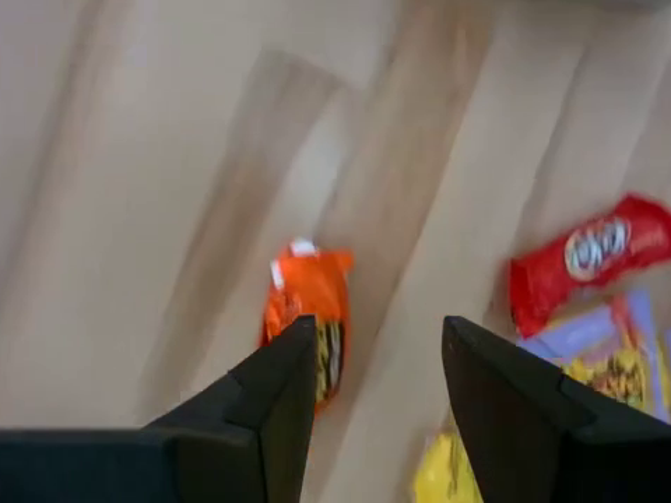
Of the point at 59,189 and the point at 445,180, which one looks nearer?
the point at 59,189

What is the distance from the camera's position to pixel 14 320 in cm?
15.9

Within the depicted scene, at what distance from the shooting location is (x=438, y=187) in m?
0.192

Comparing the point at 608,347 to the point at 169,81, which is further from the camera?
the point at 608,347

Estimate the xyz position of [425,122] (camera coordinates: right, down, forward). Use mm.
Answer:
(37, -53, 187)

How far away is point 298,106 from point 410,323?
0.101 metres

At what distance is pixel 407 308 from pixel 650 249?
11.0 cm

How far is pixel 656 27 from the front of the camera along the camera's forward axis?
208 mm

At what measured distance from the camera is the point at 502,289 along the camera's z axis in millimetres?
206

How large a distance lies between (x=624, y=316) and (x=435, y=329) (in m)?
0.090

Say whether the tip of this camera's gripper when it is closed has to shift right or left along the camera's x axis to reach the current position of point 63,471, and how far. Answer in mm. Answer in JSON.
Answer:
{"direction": "left", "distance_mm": 33}

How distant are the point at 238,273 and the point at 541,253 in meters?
0.130

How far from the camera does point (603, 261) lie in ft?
0.635

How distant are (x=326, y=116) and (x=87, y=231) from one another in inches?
3.83

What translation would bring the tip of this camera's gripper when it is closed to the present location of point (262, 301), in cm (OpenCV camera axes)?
(-4.0, 0.0, 7.0)

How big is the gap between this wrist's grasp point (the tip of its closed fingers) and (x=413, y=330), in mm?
92

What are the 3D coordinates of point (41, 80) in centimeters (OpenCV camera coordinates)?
(-9.8, -5.7, 15.2)

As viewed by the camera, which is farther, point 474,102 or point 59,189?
point 474,102

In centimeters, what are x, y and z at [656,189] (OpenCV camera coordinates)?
(15.8, -3.1, 21.9)

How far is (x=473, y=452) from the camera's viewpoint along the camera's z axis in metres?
0.088

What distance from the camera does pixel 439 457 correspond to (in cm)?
19.9

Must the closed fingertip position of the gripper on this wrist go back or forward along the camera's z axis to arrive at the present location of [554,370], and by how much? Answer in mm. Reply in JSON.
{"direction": "back", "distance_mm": 34}

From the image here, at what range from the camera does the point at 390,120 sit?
183mm

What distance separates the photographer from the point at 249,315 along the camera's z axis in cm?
17.9

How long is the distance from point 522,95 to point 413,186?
0.210ft
